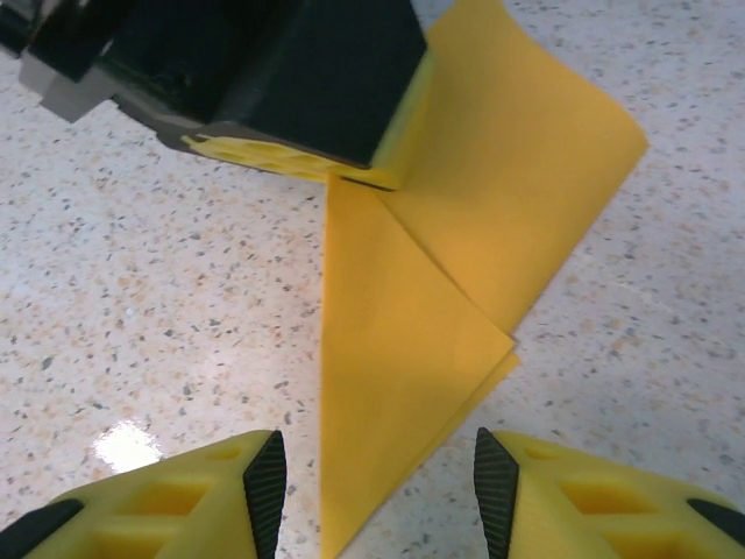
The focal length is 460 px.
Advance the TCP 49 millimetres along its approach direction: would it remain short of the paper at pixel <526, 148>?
Yep
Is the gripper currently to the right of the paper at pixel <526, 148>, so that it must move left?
Nope
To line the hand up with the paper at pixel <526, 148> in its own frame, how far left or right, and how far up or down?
Right: 57 millimetres, then up: 41 millimetres
